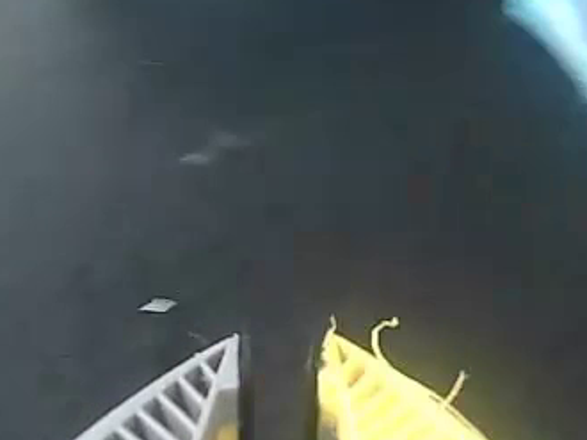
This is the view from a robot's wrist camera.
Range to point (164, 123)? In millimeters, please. 371
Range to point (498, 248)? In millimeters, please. 239
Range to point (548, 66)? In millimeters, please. 276
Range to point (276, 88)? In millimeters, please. 347
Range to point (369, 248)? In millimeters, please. 264
